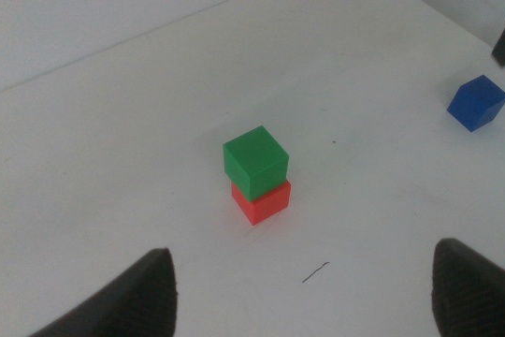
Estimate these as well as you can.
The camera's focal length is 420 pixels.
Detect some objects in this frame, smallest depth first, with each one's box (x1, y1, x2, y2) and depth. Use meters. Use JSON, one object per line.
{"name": "green cube", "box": [224, 125, 289, 201], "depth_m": 0.440}
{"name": "red cube", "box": [231, 181, 291, 225], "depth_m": 0.497}

